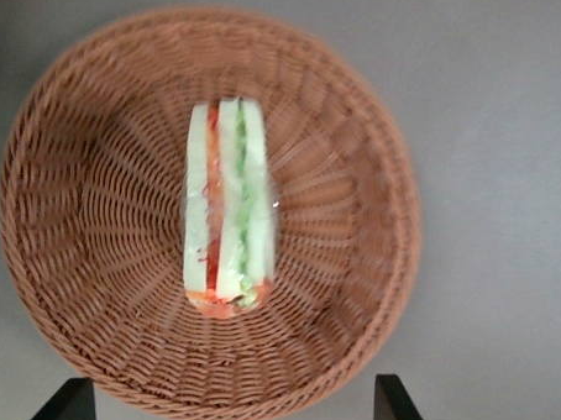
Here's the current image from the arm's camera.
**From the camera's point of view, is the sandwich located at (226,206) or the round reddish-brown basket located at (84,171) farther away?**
the round reddish-brown basket

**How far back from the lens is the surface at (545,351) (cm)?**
about 36.9 centimetres

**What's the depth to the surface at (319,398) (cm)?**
about 34.1 centimetres

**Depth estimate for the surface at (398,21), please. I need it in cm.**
about 33.7 centimetres

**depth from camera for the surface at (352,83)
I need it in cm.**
about 30.3 centimetres

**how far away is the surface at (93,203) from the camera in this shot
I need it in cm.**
about 36.1 centimetres

